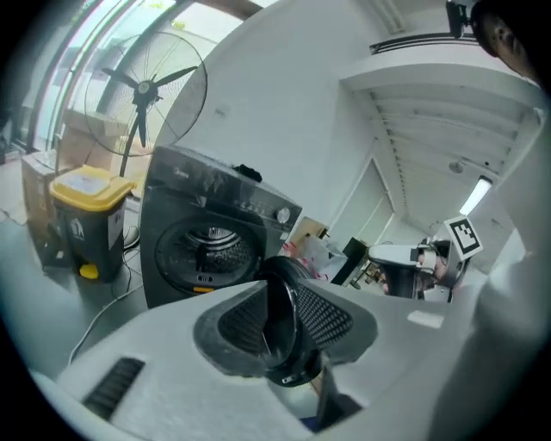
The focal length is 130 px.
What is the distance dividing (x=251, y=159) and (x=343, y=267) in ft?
7.959

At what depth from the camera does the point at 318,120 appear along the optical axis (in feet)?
3.930

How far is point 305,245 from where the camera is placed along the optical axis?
181.4 centimetres

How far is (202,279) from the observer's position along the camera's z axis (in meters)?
0.567

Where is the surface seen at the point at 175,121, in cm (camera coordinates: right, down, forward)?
(-69.4, -65.4, 60.8)

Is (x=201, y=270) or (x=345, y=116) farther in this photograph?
(x=345, y=116)

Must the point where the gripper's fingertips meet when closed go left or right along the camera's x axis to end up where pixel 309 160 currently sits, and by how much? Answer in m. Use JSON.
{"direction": "right", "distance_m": 0.340}

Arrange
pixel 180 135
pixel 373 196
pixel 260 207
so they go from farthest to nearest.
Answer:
pixel 373 196 → pixel 180 135 → pixel 260 207

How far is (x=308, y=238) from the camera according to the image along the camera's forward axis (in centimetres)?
182.2

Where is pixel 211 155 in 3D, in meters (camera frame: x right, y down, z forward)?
(-0.371, -0.347, 0.628)

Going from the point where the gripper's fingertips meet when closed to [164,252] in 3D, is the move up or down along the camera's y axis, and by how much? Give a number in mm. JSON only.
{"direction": "down", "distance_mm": 86}

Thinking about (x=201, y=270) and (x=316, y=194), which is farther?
(x=316, y=194)

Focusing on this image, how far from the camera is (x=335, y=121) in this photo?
127.9 cm

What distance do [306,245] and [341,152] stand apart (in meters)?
1.361

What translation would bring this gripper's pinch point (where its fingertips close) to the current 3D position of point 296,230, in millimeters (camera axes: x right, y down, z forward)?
(232, 110, 1629)

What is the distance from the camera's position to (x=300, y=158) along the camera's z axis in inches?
52.43

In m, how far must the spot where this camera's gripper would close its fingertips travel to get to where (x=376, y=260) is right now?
0.166

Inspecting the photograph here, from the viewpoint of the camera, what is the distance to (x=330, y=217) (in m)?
1.998

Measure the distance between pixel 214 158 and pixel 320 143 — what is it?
4.034ft

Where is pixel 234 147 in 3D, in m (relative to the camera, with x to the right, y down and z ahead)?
(-0.387, -0.620, 1.024)

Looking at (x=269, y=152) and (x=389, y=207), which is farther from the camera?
(x=389, y=207)

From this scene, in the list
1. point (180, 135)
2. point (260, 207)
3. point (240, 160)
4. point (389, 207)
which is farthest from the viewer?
point (389, 207)

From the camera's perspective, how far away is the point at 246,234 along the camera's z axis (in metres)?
0.512

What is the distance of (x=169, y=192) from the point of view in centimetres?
32.3

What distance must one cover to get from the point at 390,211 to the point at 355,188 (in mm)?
3217

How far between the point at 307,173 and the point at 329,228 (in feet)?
3.396

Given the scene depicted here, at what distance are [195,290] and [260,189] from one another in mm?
591
